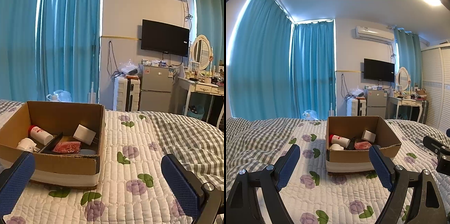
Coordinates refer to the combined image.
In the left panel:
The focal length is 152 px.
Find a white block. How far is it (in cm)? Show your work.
Location: (84, 134)
Endpoints: (75, 130), (93, 139)
Size in the image = sqrt((93 - 75)^2 + (139 - 130)^2) = 20 px
True size: about 5.3 cm
Distance = focal length * true size / size in the image = 152 * 5.3 / 20 = 40.3 cm
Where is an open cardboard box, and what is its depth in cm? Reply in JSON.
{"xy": [65, 163], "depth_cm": 24.0}
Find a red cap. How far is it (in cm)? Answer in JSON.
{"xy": [31, 128], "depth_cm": 40.7}
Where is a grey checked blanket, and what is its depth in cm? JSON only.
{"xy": [197, 138], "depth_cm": 36.6}
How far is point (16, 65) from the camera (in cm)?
153.4
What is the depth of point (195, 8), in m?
1.570
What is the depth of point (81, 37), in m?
2.016
